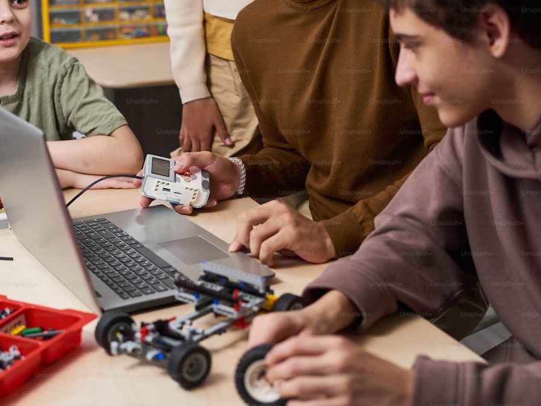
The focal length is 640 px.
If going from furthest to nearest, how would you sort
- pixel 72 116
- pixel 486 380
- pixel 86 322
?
pixel 72 116 → pixel 86 322 → pixel 486 380

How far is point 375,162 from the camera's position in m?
1.42

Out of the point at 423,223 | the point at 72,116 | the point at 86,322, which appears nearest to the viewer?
the point at 86,322

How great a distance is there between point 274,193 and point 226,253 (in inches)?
20.1

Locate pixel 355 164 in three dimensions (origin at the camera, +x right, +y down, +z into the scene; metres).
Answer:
(0.19, -0.09, 1.43)

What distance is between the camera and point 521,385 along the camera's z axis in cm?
65

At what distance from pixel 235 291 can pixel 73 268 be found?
22cm

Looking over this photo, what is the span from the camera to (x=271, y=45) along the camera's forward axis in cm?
151

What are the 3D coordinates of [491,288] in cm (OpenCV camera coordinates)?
(32, 12, 93)

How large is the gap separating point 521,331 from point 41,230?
69 centimetres

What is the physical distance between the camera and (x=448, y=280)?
934 millimetres

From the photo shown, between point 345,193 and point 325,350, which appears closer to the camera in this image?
point 325,350

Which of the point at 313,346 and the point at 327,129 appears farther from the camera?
the point at 327,129

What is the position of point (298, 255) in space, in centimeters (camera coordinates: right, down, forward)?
(5, 9, 106)

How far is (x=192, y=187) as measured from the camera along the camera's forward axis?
1.24 metres

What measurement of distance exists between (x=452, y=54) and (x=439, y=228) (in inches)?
10.6

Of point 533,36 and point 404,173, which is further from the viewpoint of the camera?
point 404,173

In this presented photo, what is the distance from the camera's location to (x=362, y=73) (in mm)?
1359

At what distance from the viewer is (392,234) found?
95cm

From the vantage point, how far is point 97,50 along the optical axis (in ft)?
9.70

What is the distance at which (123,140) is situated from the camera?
1533mm

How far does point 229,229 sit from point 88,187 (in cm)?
33

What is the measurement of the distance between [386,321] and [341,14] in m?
0.74
